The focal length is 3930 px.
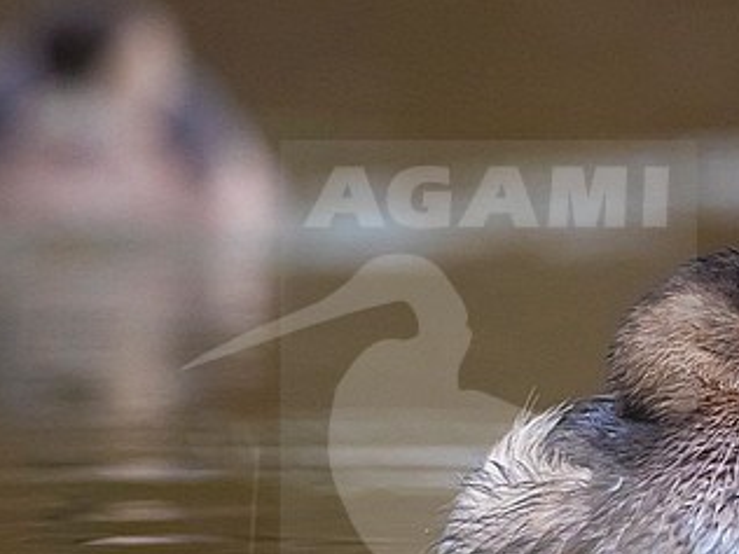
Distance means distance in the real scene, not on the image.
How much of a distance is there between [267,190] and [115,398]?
246 inches

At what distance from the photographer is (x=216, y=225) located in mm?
20213

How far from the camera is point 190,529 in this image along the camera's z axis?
37.7 ft

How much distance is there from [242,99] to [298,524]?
12.4 metres

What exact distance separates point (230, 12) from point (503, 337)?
9598 mm

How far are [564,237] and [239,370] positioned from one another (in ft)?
12.7

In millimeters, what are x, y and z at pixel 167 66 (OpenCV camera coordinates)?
(-1081, -1125, 21048)

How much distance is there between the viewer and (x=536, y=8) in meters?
24.5

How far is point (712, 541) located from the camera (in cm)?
1049

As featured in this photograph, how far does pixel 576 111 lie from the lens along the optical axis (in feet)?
71.3

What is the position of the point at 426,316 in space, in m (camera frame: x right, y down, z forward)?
(0.24, 0.17, 16.73)

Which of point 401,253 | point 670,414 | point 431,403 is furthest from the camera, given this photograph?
point 401,253

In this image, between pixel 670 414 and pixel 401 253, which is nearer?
pixel 670 414

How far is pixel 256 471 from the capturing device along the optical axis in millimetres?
12608

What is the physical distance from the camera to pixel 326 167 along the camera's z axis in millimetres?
21148

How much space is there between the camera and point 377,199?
2011 cm

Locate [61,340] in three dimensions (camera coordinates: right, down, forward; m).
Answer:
(-1.25, 0.26, 16.02)

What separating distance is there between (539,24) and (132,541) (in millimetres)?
13103

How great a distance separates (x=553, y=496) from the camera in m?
10.9

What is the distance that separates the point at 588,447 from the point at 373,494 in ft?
4.06

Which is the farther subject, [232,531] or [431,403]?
[431,403]

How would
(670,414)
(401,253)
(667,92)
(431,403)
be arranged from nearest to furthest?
(670,414) → (431,403) → (401,253) → (667,92)

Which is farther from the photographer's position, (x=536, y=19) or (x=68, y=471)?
(x=536, y=19)
